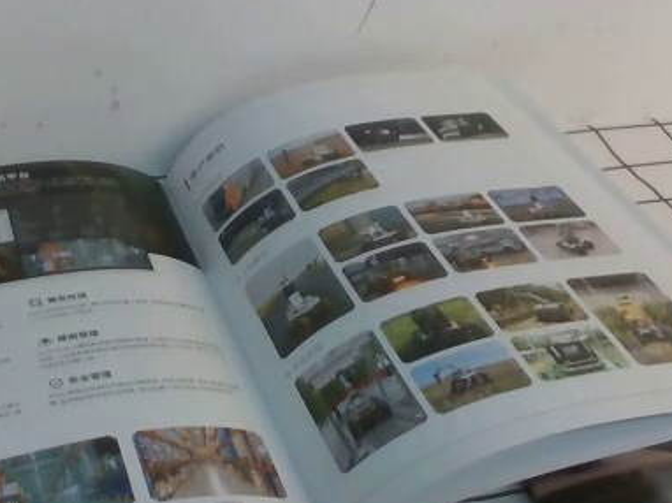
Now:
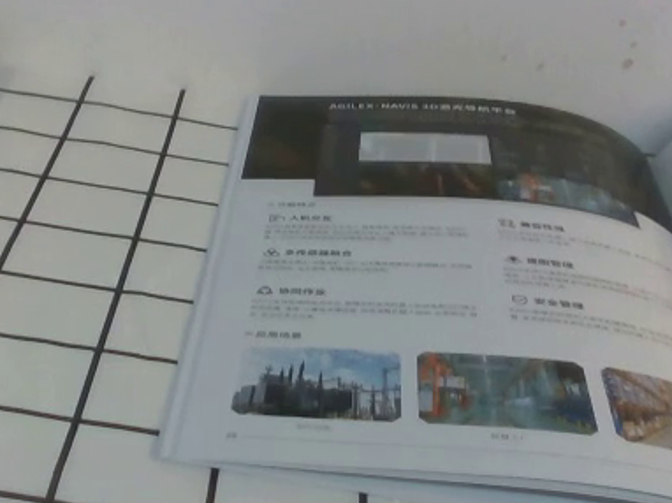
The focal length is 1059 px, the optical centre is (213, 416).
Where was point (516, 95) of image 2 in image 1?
[26, 156]
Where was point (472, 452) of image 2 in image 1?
out of view
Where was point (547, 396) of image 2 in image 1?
[90, 478]
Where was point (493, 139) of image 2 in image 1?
[12, 211]
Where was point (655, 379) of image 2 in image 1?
[178, 428]
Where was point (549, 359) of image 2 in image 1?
[88, 439]
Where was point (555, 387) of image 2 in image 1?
[95, 467]
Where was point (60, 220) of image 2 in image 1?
out of view
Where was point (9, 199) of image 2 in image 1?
out of view
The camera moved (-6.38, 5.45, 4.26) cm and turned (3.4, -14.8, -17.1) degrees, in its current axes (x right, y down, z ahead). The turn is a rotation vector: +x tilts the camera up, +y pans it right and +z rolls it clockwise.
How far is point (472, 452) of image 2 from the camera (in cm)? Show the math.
Same point in image 1: out of view, so can't triangulate
Estimated depth: about 33.6 cm
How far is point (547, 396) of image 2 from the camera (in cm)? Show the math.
Same point in image 1: (90, 478)
Lens distortion: small
Without the rotation = (90, 478) rotated by (-3.4, 14.8, 17.1) degrees = (339, 543)
Parallax in x = 339 - 547 = -208 px
Pixels from centre = 339 - 213 = 126 px
Depth = (focal length * move right - pixels from centre * move ahead) / parallax = (1059 * (-6.38) - 126 * 4.26) / (-208) = (-6756.42 - 536.76) / (-208) = -7293.18 / (-208) = 35.1 cm
